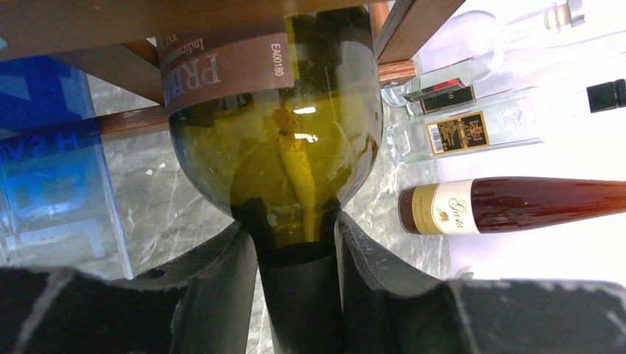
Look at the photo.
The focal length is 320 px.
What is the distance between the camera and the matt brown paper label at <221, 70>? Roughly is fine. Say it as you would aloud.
nine centimetres
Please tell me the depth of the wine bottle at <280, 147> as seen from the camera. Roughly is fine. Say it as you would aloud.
ten centimetres
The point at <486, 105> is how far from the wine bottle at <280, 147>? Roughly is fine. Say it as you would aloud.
thirty-seven centimetres
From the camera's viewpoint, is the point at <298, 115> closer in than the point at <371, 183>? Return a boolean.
true
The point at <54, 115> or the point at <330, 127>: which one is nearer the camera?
the point at <330, 127>
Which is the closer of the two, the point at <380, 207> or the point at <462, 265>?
the point at <380, 207>
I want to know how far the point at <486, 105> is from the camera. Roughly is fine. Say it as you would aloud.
thirty-eight centimetres
